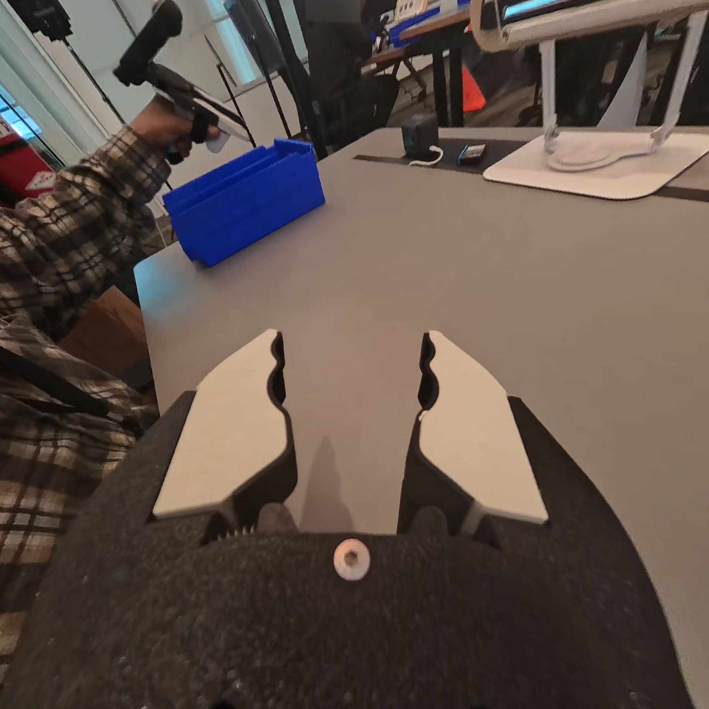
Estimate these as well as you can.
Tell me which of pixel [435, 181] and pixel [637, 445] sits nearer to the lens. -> pixel [637, 445]
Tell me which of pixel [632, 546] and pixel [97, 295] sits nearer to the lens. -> pixel [632, 546]
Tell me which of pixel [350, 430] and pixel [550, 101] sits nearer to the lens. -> pixel [350, 430]
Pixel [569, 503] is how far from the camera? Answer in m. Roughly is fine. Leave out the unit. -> 0.06
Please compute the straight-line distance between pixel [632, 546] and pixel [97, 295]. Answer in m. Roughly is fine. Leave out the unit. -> 0.65
